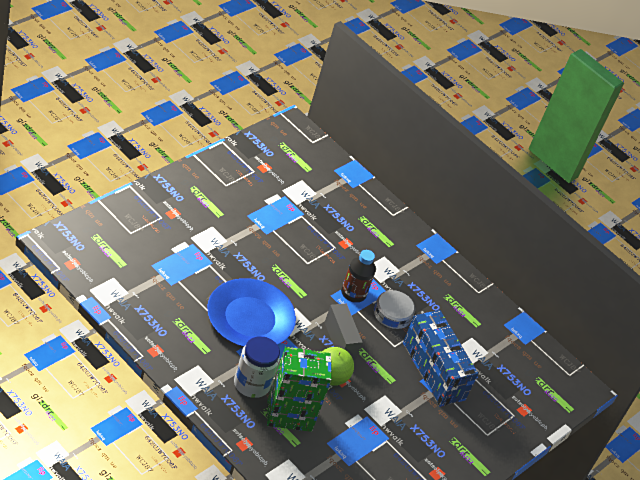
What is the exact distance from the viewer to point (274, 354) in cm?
295.8

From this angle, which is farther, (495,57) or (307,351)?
(495,57)

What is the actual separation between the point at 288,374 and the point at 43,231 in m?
0.676

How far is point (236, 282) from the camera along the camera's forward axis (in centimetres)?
319.5

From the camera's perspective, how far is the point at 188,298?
315.6 cm

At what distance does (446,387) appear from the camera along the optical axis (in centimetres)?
306.9

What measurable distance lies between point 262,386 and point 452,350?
1.322 feet

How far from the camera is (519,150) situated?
197.51 inches

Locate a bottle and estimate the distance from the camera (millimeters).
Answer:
(359, 277), 3195 millimeters

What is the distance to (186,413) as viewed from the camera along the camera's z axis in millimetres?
2957

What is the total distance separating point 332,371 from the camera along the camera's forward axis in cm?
303.6

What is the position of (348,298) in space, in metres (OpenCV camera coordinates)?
(0.061, 0.125, 3.248)

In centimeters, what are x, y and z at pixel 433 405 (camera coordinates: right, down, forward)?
(23.2, 33.9, 310.9)

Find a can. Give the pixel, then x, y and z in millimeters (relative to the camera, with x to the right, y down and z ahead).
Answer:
(394,309), at (158, 147, 3216)

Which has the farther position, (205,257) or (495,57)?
(495,57)

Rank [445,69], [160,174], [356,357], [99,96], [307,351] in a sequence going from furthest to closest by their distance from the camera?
[445,69], [99,96], [160,174], [356,357], [307,351]

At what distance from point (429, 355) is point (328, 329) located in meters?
0.223

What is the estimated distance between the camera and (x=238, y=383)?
3.005 metres

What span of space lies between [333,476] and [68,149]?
1.943 meters
